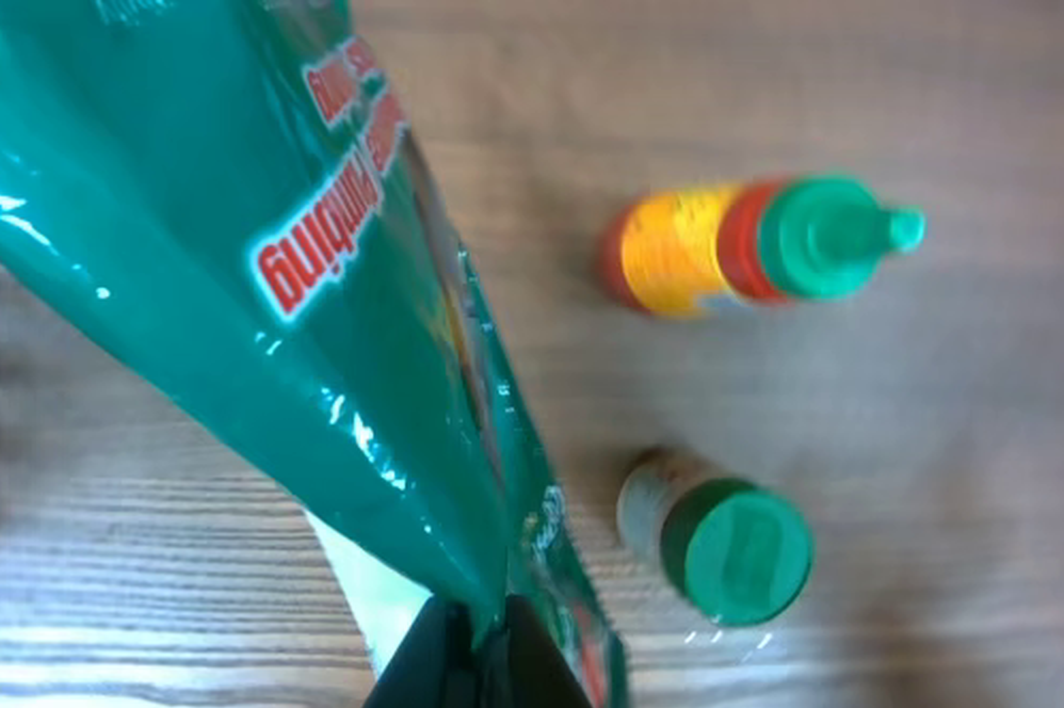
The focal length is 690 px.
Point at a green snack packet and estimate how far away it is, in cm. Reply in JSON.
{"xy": [131, 192], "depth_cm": 7.2}
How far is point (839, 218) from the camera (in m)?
0.215
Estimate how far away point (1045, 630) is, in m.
0.454
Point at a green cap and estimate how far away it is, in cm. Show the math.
Pixel: (832, 233)
Opposite edges: (760, 237), (922, 237)
Apparent size = 922 − 760 = 162 px
Real size ≈ 4.7 cm
Distance = focal length × real size ÷ apparent size = 690 × 4.7 ÷ 162 = 20.0 cm
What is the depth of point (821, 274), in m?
0.221
